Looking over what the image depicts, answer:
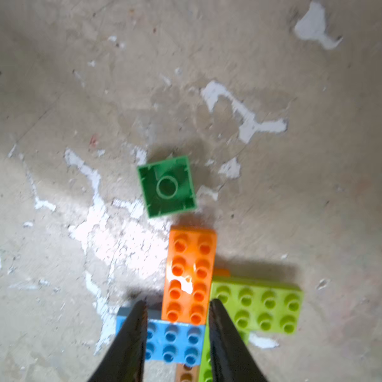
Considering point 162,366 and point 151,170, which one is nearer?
point 151,170

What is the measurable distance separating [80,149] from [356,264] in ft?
0.72

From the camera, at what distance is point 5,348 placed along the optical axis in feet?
0.56

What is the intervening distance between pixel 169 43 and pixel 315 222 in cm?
15.4

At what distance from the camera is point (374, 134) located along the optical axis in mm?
155

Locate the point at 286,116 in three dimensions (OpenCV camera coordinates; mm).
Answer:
(63, -47, 150)

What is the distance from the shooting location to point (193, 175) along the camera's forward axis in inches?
6.05

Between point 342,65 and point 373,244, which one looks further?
point 373,244

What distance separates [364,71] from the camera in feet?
0.48

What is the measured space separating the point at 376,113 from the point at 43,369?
317 millimetres

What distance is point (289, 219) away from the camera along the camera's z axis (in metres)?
0.16

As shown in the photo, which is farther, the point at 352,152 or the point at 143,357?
the point at 352,152

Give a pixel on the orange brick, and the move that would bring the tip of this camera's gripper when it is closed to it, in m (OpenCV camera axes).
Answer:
[189,265], offset (0.005, -0.004, 0.049)

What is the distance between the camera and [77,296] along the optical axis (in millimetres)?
166

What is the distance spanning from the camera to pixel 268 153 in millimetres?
154

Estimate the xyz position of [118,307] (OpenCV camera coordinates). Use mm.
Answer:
(-59, 87, 170)

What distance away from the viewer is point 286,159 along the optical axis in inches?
6.10

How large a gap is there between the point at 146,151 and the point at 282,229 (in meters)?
0.11
